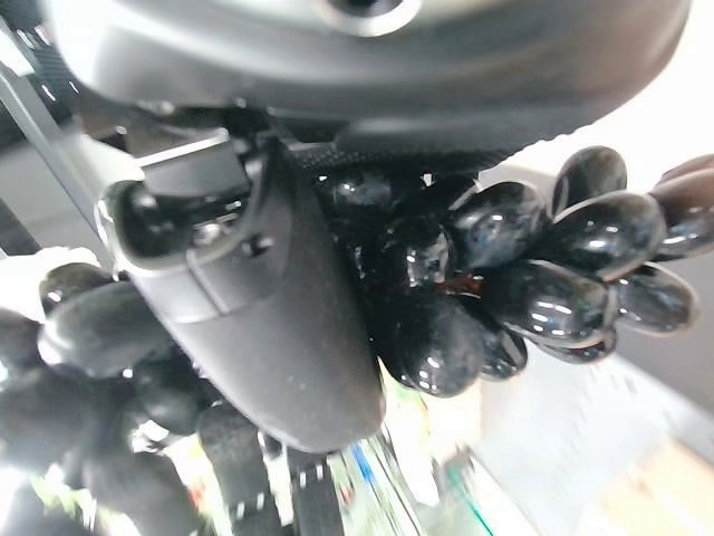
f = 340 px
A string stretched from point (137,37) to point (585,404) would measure 56.6 cm.
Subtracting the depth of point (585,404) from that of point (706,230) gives -36.9 cm.
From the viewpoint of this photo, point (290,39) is 3.8 cm away.
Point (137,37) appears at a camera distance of 3.7 cm.
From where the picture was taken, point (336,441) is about 8.7 cm away.
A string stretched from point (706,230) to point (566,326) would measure 4.5 cm.
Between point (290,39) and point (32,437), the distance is 10.2 cm.
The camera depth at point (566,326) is 7.5 cm.
